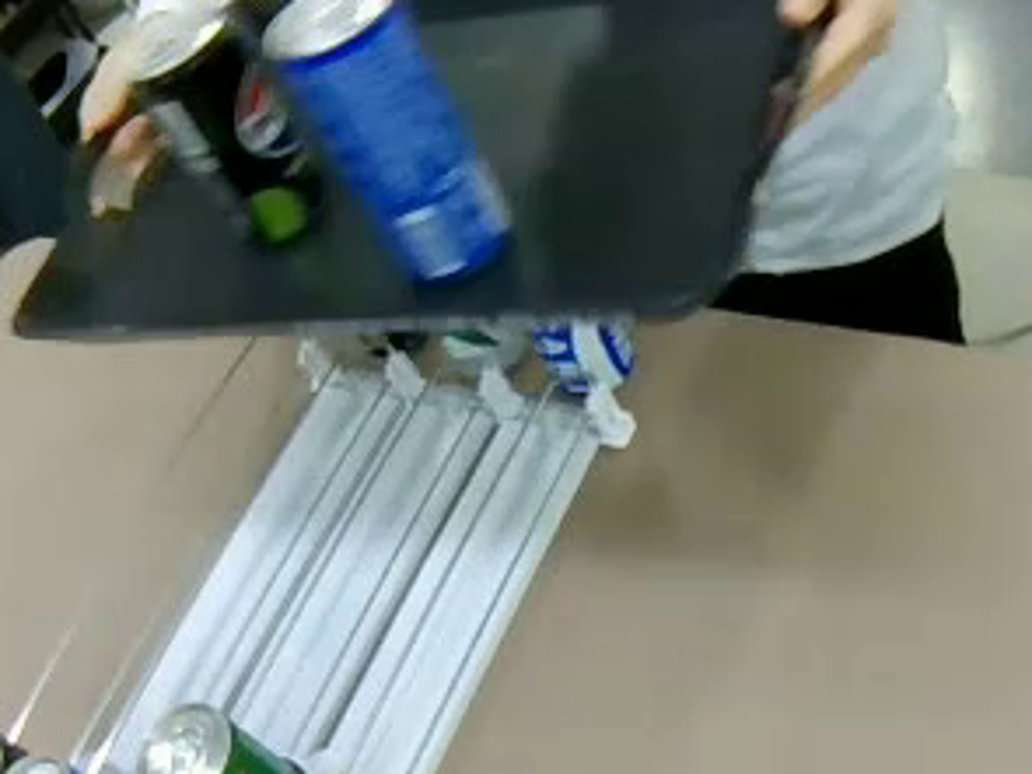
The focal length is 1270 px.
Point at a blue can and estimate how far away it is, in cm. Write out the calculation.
Location: (578, 365)
Edges: (543, 357), (631, 357)
Size in the image = 631 - 543 = 88 px
Actual size ~ 5.2 cm
Distance from the camera = focal length * actual size / size in the image = 1270 * 5.2 / 88 = 75.0 cm
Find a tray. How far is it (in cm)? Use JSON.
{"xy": [617, 68], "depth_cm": 61.7}
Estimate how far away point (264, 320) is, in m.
0.596
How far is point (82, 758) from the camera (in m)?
0.732
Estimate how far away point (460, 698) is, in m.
0.670
